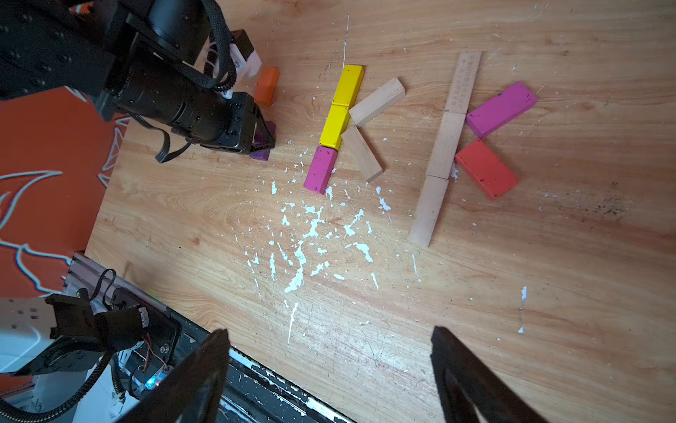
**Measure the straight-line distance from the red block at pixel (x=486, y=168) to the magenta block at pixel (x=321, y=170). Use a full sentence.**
The red block at pixel (x=486, y=168) and the magenta block at pixel (x=321, y=170) sit about 20.0 cm from each other.

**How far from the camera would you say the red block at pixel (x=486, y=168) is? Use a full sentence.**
The z-distance from the camera to the red block at pixel (x=486, y=168) is 25.7 cm.

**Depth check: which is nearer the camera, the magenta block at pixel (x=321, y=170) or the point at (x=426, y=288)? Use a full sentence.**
The magenta block at pixel (x=321, y=170) and the point at (x=426, y=288) differ in depth, and the closer of them is the point at (x=426, y=288).

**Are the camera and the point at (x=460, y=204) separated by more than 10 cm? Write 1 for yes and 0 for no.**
1

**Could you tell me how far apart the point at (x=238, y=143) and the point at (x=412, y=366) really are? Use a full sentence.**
The real-world distance between the point at (x=238, y=143) and the point at (x=412, y=366) is approximately 32.5 cm.

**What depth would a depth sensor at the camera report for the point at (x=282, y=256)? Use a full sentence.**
The image puts the point at (x=282, y=256) at a depth of 34.9 cm.

